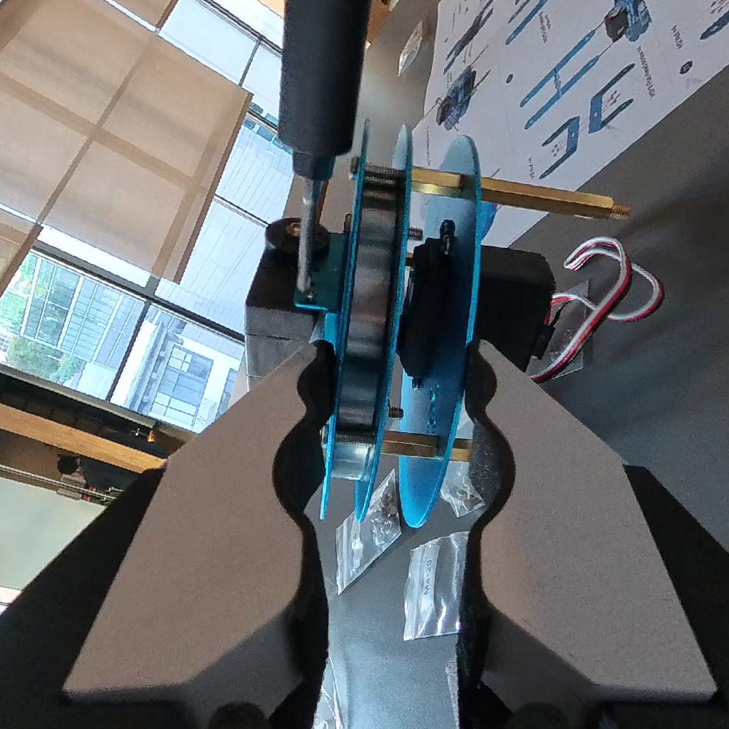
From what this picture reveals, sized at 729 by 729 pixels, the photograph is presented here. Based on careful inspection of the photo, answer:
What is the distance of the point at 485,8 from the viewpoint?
18.56 inches

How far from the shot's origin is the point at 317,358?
125 mm

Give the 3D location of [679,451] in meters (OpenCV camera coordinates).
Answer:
(0.094, 0.027, 0.166)

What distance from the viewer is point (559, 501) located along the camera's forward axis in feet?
0.28

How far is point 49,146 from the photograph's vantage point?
413.9 cm

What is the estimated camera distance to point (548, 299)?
169mm

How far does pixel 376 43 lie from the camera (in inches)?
31.68

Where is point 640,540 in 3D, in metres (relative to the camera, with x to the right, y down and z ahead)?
(0.038, 0.025, 0.077)

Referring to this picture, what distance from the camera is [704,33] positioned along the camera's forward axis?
0.760 feet

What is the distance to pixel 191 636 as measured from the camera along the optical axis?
0.07 m

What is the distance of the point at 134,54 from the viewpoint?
4.96 m
